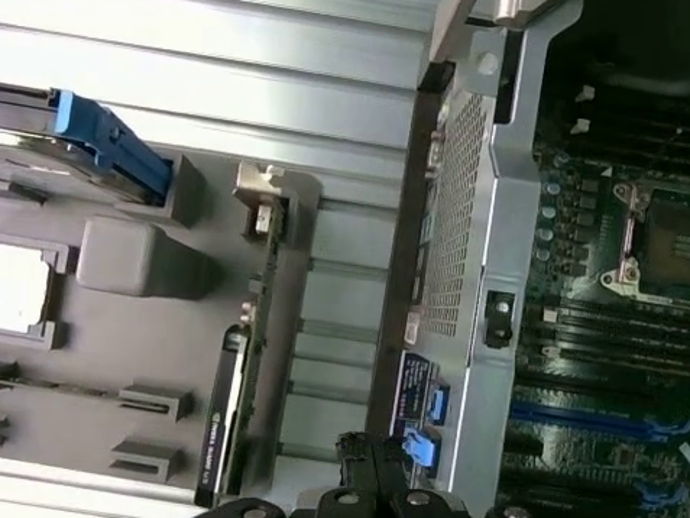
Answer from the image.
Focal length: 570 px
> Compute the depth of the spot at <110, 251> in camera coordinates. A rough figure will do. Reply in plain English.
Roughly 219 mm.
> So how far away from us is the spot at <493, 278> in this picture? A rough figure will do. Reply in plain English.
Close to 199 mm.
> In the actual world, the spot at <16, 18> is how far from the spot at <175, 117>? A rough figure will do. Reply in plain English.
It's about 123 mm.
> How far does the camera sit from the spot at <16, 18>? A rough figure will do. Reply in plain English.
The camera is 375 mm from the spot at <16, 18>.
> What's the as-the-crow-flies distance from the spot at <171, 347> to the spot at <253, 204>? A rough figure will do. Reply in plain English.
That's roughly 124 mm.
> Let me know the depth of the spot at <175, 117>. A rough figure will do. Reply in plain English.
Approximately 373 mm.
